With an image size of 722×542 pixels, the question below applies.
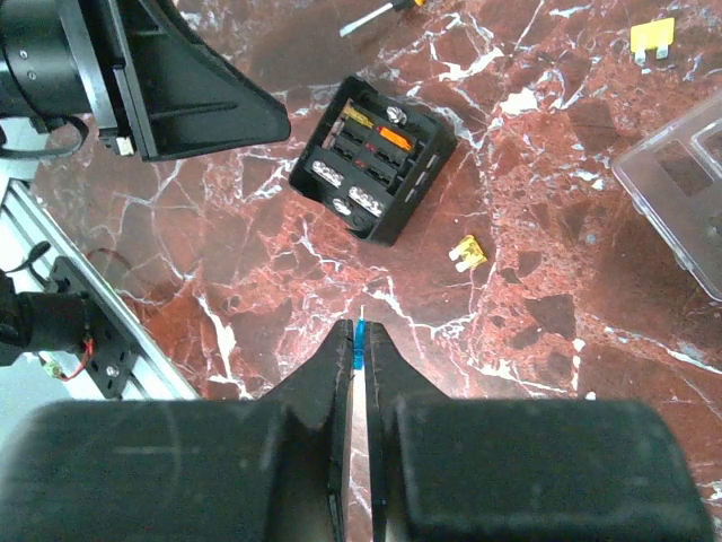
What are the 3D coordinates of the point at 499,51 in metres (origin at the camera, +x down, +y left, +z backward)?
(-0.141, -0.085, -0.278)

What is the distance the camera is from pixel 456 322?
0.276 metres

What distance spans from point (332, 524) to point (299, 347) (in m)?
0.275

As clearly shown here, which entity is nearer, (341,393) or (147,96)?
(341,393)

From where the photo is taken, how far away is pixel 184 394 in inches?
15.80

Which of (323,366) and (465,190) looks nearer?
(323,366)

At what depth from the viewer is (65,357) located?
46.9 cm

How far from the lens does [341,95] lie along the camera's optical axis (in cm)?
30.3

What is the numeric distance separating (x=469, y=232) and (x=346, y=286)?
0.097 meters

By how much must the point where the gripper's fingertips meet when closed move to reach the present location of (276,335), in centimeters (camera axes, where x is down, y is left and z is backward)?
(3.1, 6.3, -20.3)

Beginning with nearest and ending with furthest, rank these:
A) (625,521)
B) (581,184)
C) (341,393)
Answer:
1. (625,521)
2. (341,393)
3. (581,184)

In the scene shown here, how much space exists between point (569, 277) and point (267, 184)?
0.803 feet

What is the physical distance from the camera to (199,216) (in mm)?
415

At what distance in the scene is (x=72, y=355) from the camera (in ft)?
1.521

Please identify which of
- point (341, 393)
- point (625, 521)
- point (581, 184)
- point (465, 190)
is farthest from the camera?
point (465, 190)

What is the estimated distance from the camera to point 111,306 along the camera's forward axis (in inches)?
18.69

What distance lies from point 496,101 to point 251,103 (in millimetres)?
150

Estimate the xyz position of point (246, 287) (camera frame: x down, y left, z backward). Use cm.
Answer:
(1.1, 9.9, -37.4)

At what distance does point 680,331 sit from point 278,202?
28.4 centimetres

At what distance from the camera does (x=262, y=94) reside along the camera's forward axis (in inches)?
10.11

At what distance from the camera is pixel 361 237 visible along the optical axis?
0.965 ft

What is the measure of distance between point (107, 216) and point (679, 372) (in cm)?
54.3

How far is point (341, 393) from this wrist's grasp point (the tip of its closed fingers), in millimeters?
65

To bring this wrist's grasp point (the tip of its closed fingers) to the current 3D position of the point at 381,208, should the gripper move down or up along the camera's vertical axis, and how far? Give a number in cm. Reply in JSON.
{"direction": "up", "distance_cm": 6.0}

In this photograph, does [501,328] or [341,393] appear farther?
[501,328]

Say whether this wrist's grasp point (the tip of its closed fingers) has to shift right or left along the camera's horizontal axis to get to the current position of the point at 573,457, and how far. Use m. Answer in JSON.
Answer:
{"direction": "right", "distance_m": 0.020}

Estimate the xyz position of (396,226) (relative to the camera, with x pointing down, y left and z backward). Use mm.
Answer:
(-32, -21, -292)
